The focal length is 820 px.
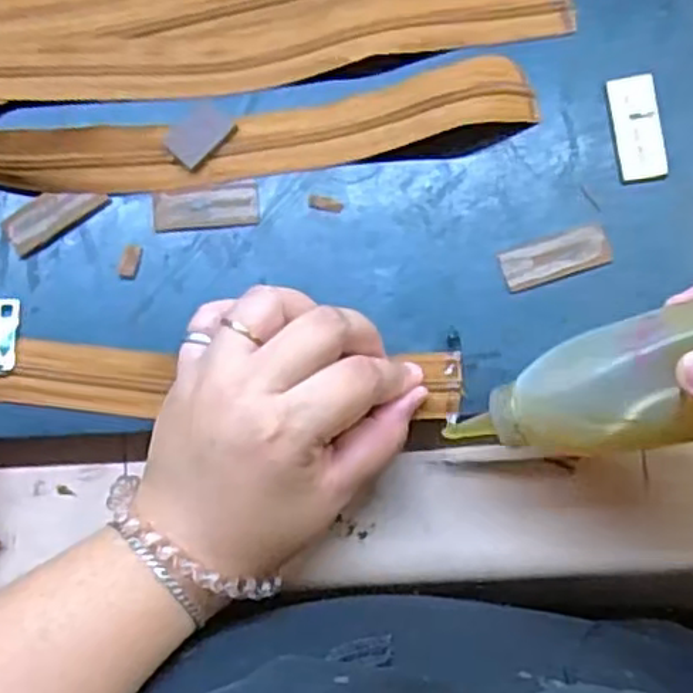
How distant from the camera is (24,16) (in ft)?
1.301

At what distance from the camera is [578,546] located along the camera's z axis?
383 millimetres

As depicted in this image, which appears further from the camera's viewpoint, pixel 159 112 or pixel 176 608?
pixel 159 112

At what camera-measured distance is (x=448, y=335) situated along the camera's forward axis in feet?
1.233

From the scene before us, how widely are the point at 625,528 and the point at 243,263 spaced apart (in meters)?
0.218

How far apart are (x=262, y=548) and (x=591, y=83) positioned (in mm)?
260

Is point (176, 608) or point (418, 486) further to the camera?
point (418, 486)

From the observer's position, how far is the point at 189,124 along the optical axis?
0.390 metres

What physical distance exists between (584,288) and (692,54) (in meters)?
0.123

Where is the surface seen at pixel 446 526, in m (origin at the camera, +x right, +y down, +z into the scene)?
(0.047, 0.084, 0.381)

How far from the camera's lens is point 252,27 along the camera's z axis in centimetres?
39.6

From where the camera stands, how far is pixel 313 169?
1.289 ft

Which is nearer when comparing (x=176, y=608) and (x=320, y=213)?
(x=176, y=608)

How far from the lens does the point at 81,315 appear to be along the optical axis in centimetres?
38.0

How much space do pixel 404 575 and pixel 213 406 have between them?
128 millimetres

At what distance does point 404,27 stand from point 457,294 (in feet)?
0.423

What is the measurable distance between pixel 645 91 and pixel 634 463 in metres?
0.173

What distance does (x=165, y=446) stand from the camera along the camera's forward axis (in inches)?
13.42

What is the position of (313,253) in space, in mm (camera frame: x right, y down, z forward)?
(-15, -43, 382)

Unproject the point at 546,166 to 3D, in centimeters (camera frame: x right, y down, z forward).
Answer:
(9.2, -8.3, 38.7)

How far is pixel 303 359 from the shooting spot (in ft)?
1.063
